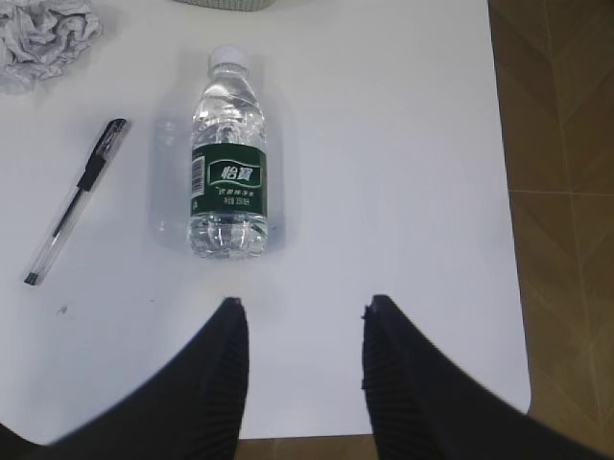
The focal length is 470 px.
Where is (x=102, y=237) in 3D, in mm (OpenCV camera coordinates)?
(-168, 20, 385)

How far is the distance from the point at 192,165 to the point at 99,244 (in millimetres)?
101

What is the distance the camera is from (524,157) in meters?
1.257

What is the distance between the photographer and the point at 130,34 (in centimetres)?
43.1

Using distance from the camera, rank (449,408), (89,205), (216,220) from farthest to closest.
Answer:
(89,205)
(216,220)
(449,408)

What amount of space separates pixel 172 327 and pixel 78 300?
7.5 centimetres

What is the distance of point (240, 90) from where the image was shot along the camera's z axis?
0.393 metres

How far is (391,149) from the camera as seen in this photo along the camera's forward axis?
0.448 meters

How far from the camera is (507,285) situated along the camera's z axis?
43.2 centimetres

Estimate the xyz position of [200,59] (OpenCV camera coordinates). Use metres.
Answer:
(-0.100, -0.141, 0.437)

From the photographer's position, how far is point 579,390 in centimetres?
113.2

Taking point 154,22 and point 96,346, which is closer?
point 96,346

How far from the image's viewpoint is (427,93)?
469 millimetres

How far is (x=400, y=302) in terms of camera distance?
0.413m

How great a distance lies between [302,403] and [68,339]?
0.617ft

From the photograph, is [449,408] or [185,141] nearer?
[449,408]

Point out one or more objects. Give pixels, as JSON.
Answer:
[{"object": "water bottle", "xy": [228, 183]}]

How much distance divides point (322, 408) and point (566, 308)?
39.86 inches
